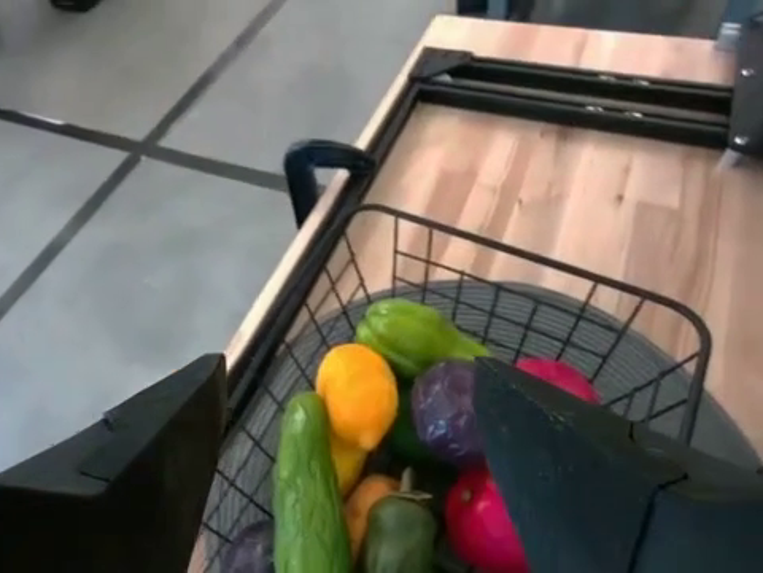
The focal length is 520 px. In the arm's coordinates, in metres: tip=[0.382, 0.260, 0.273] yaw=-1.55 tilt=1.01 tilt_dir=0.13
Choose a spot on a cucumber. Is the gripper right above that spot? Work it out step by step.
Cucumber: at (307, 487)
Spot straight below the gripper: (401, 556)
Gap right in the picture: about -0.048 m
Gap up in the picture: about 0.036 m
Picture right, in the arm's axes = (cos(yaw), sin(yaw)) = (cos(-1.55), sin(-1.55)) = (0.021, -1.000)
Picture up, in the arm's axes = (-sin(yaw), cos(yaw)) = (1.000, 0.021)
Move = gap right * picture right + gap up * picture up = -0.048 * (0.021, -1.000) + 0.036 * (1.000, 0.021) = (0.035, 0.049) m
Goal = tip + move = (0.382, 0.260) + (0.035, 0.049) = (0.417, 0.309) m
Length of the move = sqrt(0.035^2 + 0.049^2) = 0.060 m
Lined up (within 0.02 m)? 0.060 >= 0.02, so no
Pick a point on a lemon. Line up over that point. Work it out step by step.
Lemon: at (358, 395)
Spot straight below the gripper: (401, 556)
Gap right in the picture: about -0.016 m
Gap up in the picture: about 0.090 m
Picture right, in the arm's axes = (cos(yaw), sin(yaw)) = (cos(-1.55), sin(-1.55)) = (0.021, -1.000)
Picture up, in the arm's axes = (-sin(yaw), cos(yaw)) = (1.000, 0.021)
Move = gap right * picture right + gap up * picture up = -0.016 * (0.021, -1.000) + 0.090 * (1.000, 0.021) = (0.090, 0.018) m
Goal = tip + move = (0.382, 0.260) + (0.090, 0.018) = (0.472, 0.278) m
Length of the move = sqrt(0.090^2 + 0.018^2) = 0.092 m
Lined up before moving (within 0.02 m)? 0.092 >= 0.02, so no
